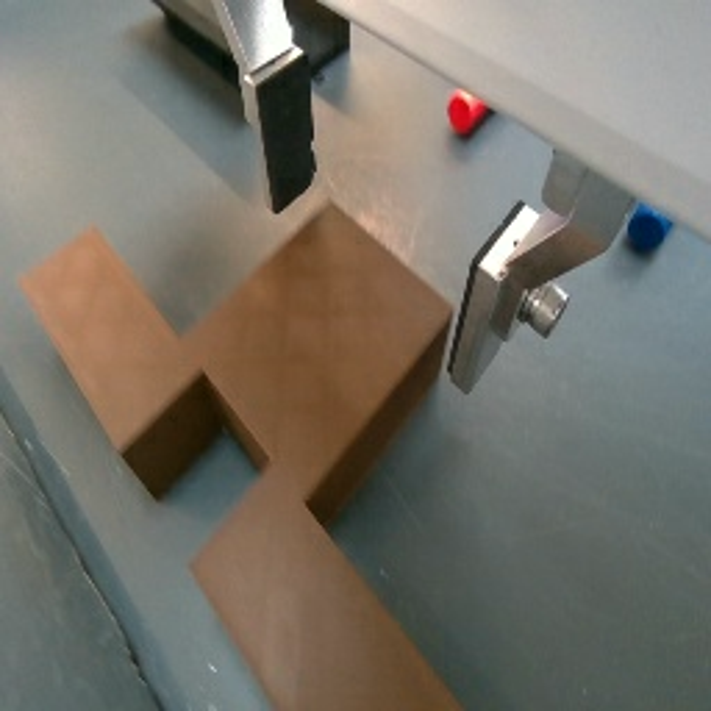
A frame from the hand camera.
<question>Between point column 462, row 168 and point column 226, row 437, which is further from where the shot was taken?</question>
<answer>point column 462, row 168</answer>
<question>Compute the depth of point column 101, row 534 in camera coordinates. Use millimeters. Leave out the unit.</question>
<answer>146</answer>
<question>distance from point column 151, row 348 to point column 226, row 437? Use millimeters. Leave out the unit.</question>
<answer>37</answer>
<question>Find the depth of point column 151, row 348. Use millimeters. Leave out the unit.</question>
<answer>141</answer>
